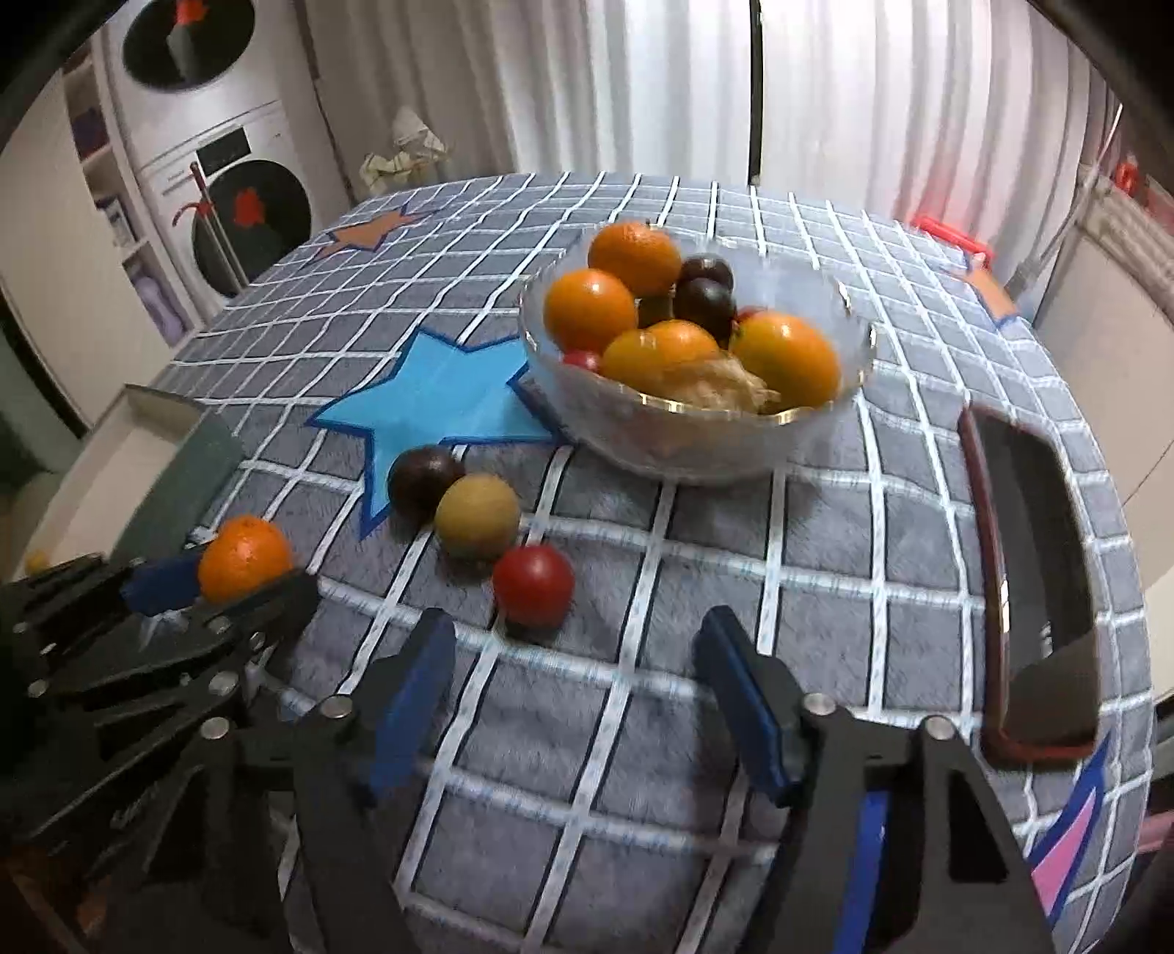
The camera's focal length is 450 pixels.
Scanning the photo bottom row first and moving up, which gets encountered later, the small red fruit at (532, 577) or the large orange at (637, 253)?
the large orange

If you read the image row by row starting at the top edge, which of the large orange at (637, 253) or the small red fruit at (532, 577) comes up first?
the large orange

